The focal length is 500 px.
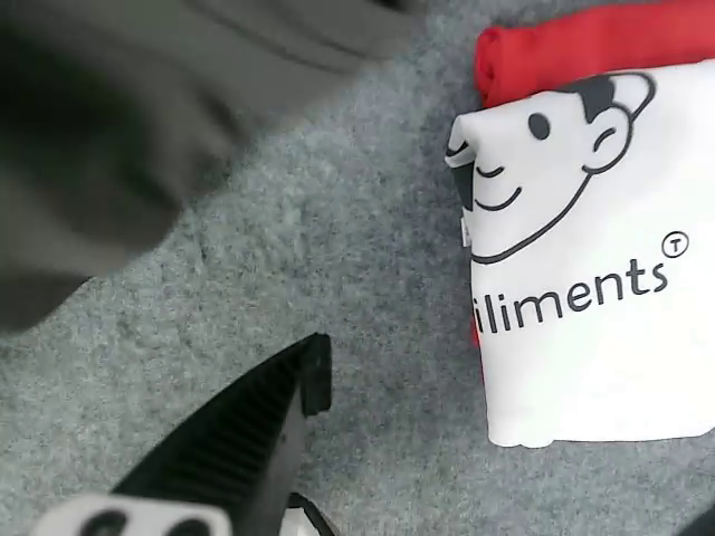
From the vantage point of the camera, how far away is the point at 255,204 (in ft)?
0.806

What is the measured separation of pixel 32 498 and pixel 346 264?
0.690ft

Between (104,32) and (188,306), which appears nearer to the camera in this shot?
(104,32)

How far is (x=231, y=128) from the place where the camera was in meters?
0.238

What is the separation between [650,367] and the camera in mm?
230

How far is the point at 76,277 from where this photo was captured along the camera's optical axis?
24.4 centimetres

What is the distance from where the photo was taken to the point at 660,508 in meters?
0.294

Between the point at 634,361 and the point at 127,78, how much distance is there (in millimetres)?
253

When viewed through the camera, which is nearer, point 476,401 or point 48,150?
point 48,150

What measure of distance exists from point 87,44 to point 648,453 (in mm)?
347

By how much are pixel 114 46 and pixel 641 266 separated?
0.241 m

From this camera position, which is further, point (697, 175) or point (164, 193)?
point (164, 193)

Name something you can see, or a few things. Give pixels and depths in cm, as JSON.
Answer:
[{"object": "folded white shirt", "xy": [591, 335], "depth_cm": 22.6}, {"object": "folded red shirt", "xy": [582, 46], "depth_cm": 21.8}, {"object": "dark shirt", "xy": [112, 135], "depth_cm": 21.6}]

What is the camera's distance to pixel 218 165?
0.791ft

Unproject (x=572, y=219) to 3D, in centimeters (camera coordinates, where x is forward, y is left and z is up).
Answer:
(21.0, -8.5, 2.0)

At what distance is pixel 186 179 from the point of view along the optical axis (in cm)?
24.0

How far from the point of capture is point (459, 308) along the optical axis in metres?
0.262

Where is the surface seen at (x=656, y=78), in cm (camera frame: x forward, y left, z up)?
(20.0, -11.4, 7.5)
